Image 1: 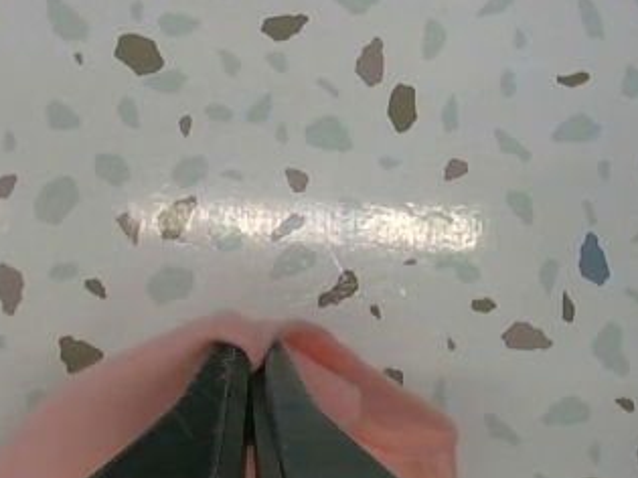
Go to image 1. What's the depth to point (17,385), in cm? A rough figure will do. 31 cm
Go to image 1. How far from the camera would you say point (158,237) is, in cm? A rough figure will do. 32 cm
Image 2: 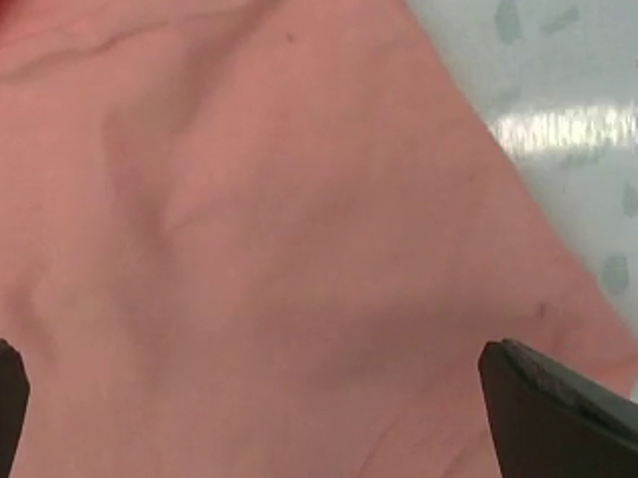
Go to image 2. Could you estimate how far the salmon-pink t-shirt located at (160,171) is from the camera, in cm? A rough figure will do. 23 cm
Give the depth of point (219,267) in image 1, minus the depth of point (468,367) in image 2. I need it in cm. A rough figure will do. 10 cm
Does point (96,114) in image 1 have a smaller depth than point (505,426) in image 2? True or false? false
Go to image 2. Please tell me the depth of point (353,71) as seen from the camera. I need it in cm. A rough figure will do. 22 cm
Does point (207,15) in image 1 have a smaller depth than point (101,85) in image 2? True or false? false
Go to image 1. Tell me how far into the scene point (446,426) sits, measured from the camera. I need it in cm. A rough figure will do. 33 cm
